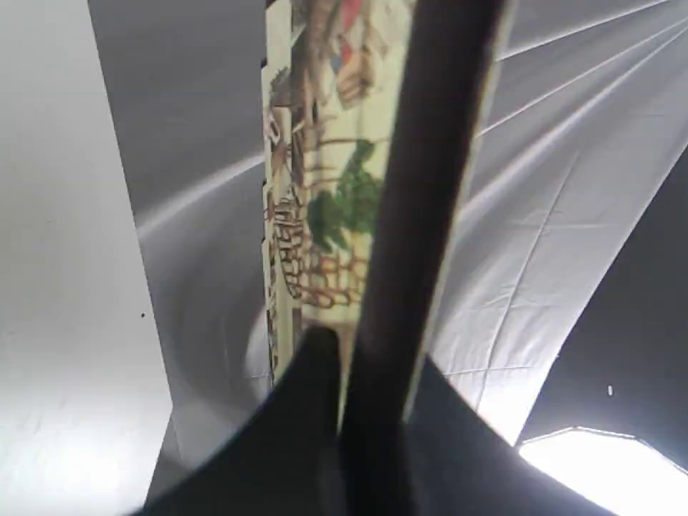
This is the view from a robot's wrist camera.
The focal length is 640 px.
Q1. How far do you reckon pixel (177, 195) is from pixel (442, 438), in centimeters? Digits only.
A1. 142.0

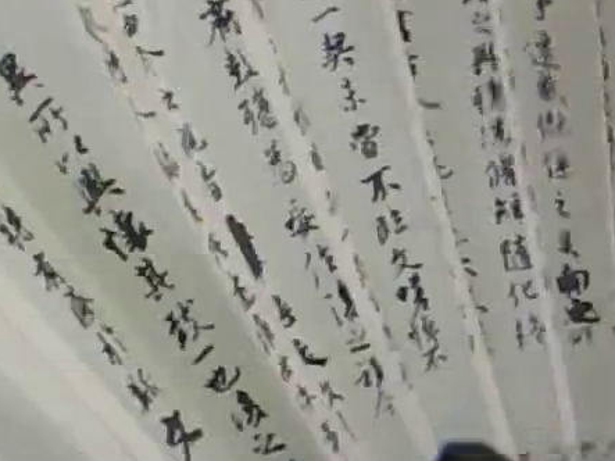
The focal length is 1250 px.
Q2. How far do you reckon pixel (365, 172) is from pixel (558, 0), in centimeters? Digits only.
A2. 10.6

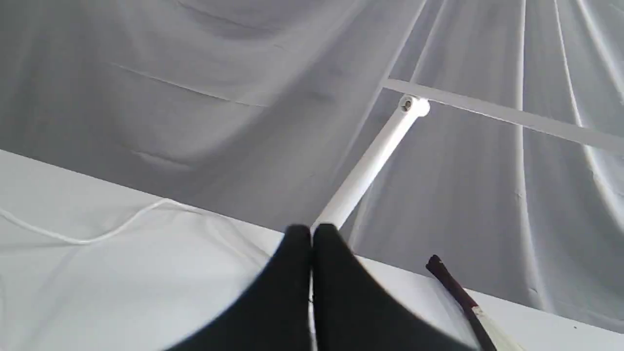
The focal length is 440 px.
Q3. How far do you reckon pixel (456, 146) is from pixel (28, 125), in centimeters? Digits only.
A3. 141.5

